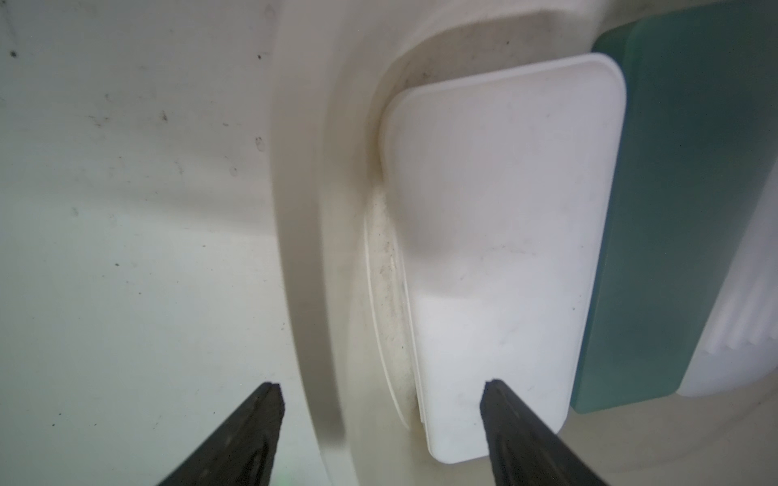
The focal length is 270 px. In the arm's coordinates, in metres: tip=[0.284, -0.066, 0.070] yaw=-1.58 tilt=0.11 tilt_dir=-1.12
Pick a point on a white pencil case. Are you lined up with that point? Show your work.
White pencil case: at (505, 232)
Where the gripper would land: (374, 288)
Gap right in the picture: about 0.054 m
Gap up in the picture: about 0.041 m
Picture right, in the arm's axes = (cos(yaw), sin(yaw)) = (cos(-1.58), sin(-1.58)) = (-0.009, -1.000)
Picture up, in the arm's axes = (-sin(yaw), cos(yaw)) = (1.000, -0.009)
Move = gap right * picture right + gap up * picture up = 0.054 * (-0.009, -1.000) + 0.041 * (1.000, -0.009) = (0.041, -0.054) m
Goal = tip + move = (0.284, -0.066) + (0.041, -0.054) = (0.325, -0.120) m
Length of the move = sqrt(0.041^2 + (-0.054)^2) = 0.068 m
Lined up (within 0.02 m)? 0.068 >= 0.02, so no
